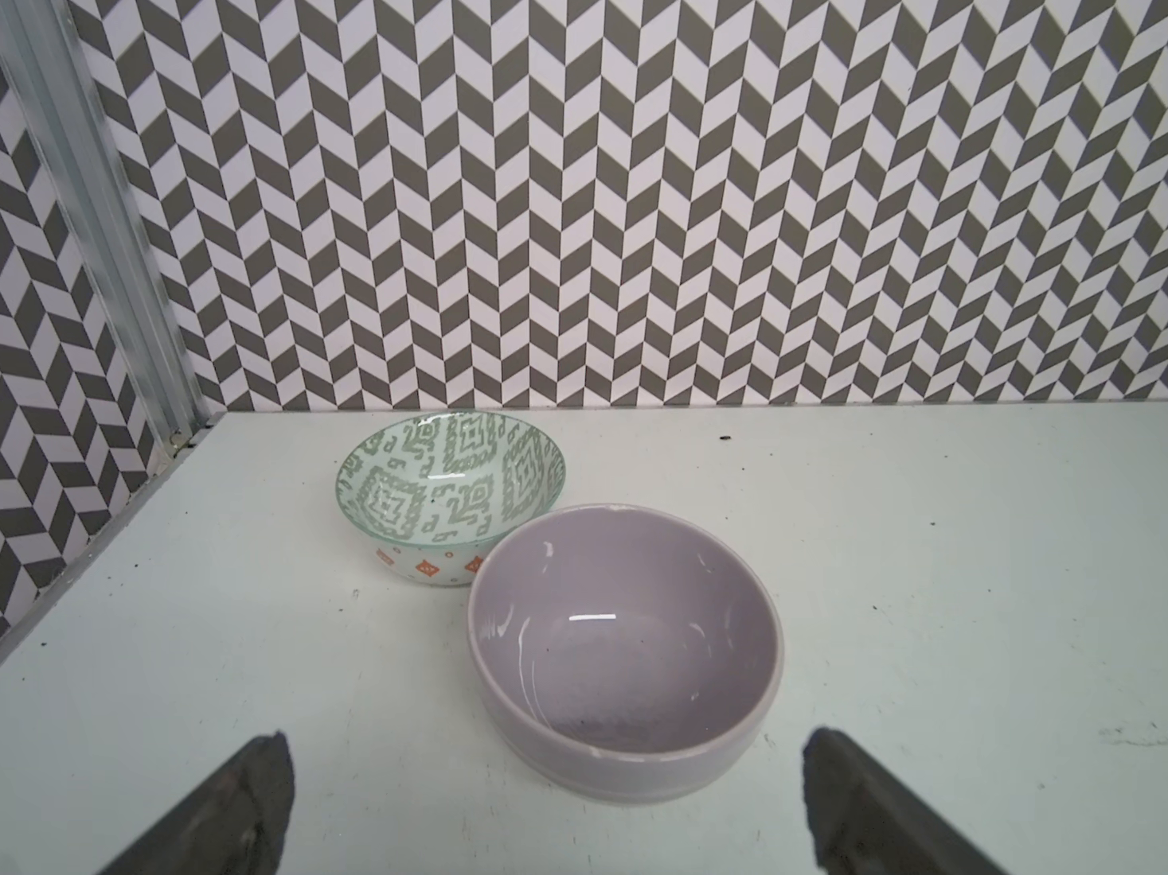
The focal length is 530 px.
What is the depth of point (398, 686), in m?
0.25
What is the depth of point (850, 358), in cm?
48.4
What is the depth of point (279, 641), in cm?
27.3
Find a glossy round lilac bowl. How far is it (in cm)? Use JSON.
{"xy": [621, 658], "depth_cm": 25.1}
